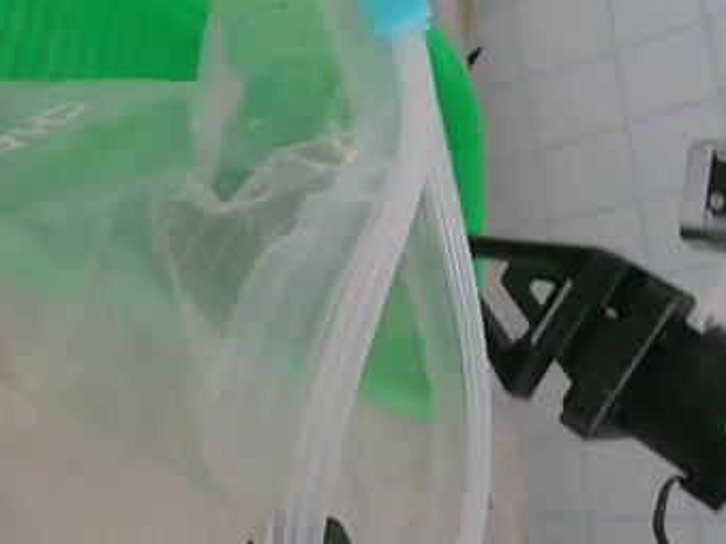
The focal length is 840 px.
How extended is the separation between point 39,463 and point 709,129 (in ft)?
2.045

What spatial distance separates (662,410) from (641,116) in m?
0.519

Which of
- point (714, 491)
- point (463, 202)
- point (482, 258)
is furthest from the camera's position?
point (463, 202)

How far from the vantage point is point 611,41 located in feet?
2.649

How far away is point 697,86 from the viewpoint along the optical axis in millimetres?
759

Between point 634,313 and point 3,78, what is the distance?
316 millimetres

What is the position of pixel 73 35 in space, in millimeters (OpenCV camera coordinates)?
(-159, -130, 448)

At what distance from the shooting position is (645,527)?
767 mm

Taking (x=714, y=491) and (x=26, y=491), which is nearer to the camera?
(x=714, y=491)

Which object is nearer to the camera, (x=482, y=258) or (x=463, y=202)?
(x=482, y=258)

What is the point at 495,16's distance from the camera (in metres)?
0.882

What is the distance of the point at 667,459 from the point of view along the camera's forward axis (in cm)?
33.5

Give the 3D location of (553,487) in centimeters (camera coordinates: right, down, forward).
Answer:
(18.0, 20.6, 82.0)

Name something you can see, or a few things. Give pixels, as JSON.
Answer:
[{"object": "bag", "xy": [33, 249]}]

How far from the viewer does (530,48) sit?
857mm

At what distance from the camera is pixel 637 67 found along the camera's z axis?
793 millimetres

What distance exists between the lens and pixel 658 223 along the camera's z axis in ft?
2.540

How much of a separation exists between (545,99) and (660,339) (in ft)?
1.819
